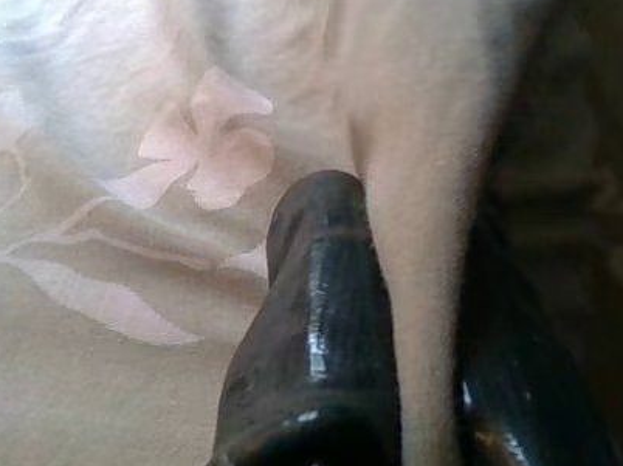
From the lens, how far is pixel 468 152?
0.065m

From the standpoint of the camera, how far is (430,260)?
0.062 metres

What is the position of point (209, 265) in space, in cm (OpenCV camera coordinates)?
(-1.7, 0.5, 10.9)

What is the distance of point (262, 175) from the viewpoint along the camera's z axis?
0.110 m

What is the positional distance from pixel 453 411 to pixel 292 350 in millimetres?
16

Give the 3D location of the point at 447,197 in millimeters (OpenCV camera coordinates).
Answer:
(14, -4, 65)

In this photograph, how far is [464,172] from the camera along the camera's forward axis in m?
0.064

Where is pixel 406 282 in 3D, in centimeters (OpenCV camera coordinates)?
(0.9, 0.5, 6.1)

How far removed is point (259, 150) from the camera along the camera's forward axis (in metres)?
0.111

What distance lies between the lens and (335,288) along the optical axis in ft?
0.200

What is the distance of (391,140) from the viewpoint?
0.224 ft

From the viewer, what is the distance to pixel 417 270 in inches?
2.41

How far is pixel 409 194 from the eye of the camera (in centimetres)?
6.6

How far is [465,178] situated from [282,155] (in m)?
0.049
